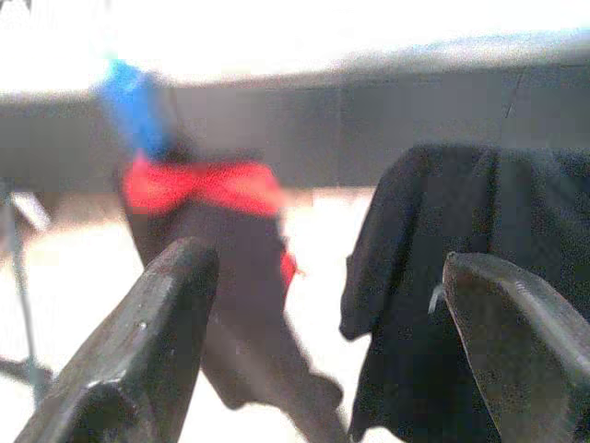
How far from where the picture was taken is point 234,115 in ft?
2.984

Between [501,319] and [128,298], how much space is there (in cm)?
7.3

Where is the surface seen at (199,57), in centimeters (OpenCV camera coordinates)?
(-22.3, -37.0, 84.6)

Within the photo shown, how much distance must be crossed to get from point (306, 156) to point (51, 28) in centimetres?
65.8

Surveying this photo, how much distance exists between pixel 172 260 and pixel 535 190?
0.213 m

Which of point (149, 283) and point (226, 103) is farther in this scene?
point (226, 103)

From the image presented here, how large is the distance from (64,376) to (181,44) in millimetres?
958

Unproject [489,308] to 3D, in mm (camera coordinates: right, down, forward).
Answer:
(40, 18, 79)

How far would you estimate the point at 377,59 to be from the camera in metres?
0.815

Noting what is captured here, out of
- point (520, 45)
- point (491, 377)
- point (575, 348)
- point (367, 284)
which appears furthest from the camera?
point (520, 45)

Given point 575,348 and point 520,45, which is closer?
point 575,348

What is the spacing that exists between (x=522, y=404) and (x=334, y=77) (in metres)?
0.844

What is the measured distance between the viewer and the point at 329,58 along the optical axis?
825 millimetres

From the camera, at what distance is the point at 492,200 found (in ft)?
0.770

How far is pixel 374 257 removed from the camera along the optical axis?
0.339m

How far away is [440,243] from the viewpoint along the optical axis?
281 millimetres

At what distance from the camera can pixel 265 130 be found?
36.70 inches

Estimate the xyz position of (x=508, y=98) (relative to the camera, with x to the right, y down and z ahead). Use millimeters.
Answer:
(469, -276, 837)

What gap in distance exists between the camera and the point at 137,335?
0.197 ft

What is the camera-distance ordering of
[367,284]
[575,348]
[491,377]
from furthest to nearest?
[367,284] > [491,377] > [575,348]

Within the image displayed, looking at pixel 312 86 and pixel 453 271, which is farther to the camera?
pixel 312 86

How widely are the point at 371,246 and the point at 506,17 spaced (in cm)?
79.1

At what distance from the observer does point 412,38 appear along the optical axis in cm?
83.5
